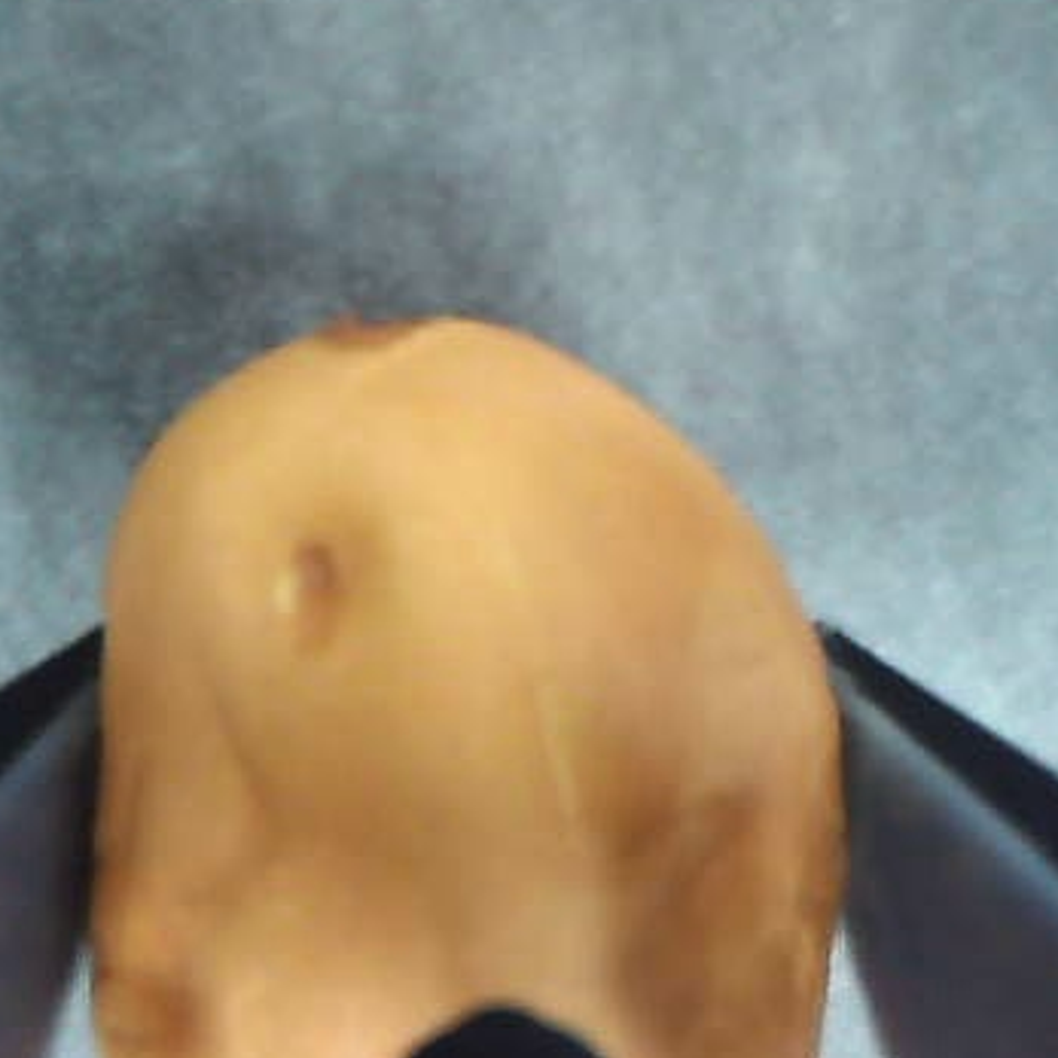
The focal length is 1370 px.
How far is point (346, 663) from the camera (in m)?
0.09
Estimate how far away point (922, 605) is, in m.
0.15
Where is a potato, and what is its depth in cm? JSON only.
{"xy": [471, 714], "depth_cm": 8.4}
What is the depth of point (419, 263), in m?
0.14
